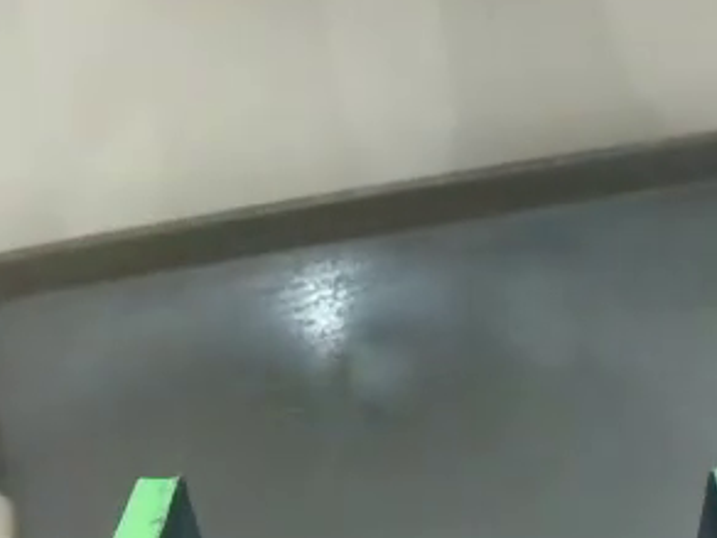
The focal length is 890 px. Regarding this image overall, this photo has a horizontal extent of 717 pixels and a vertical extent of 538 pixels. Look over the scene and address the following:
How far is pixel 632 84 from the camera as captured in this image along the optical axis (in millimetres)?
372

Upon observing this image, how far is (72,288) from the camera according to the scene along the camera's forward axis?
1.228 ft

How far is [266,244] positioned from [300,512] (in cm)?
11.5

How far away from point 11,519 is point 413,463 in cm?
18.4

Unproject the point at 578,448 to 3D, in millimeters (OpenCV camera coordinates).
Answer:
(94, 78, 371)

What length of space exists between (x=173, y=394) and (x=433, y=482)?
0.12 metres

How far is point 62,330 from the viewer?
37.5 centimetres

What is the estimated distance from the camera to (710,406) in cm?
36.9

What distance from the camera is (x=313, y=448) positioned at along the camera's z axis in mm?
374

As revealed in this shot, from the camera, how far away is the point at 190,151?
0.38 meters

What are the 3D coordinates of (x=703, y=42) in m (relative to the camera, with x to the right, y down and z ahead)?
(0.154, -0.102, 0.370)

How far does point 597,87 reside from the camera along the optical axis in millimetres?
372

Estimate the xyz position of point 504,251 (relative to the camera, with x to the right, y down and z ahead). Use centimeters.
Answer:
(6.1, -0.7, 37.1)

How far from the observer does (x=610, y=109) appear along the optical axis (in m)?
0.37

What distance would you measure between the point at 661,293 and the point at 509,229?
2.86 inches

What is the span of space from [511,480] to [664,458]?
0.225 feet

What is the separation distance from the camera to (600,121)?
372mm

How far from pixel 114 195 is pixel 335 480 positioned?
15.5 cm
